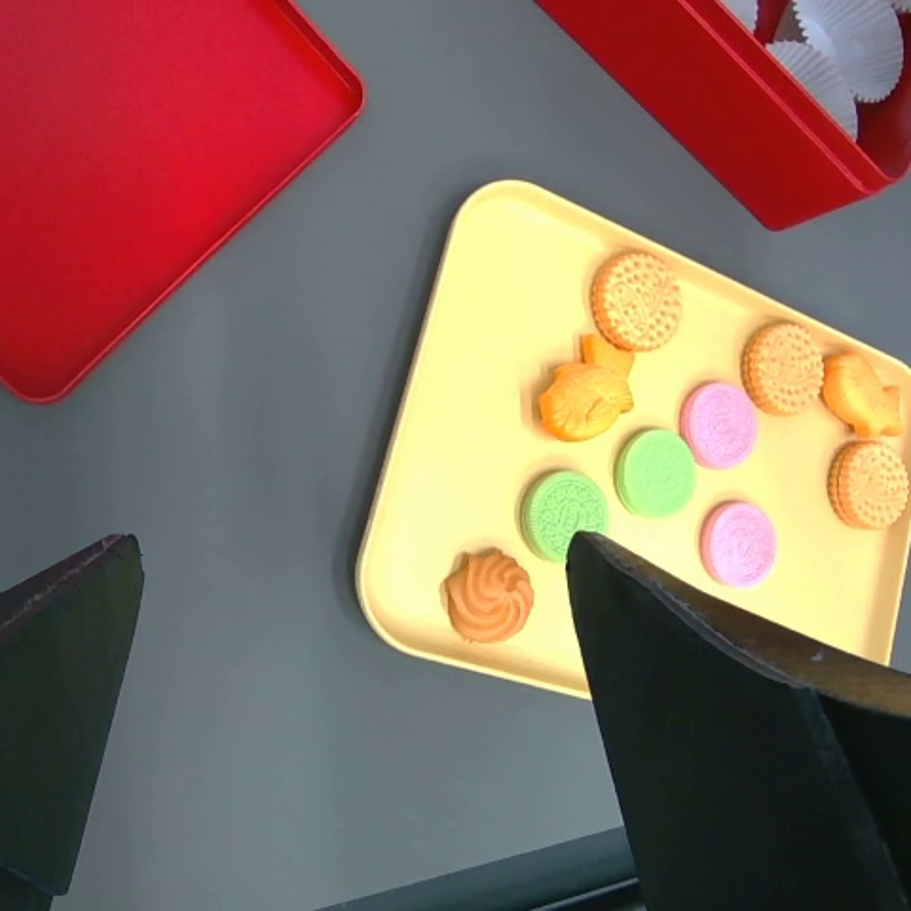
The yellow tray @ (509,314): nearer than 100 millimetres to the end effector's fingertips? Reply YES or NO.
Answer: NO
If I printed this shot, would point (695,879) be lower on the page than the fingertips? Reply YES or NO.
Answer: YES
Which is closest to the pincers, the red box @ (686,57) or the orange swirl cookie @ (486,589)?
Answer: The orange swirl cookie
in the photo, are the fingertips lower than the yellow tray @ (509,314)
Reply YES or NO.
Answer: YES
